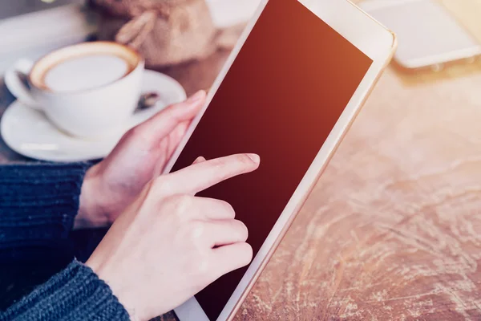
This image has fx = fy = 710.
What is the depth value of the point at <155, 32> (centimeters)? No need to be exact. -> about 66 cm
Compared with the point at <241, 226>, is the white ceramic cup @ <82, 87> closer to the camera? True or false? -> false
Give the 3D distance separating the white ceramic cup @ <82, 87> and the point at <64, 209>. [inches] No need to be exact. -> about 4 in
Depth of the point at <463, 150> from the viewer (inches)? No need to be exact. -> about 23 in
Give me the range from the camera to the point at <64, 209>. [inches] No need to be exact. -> about 21 in
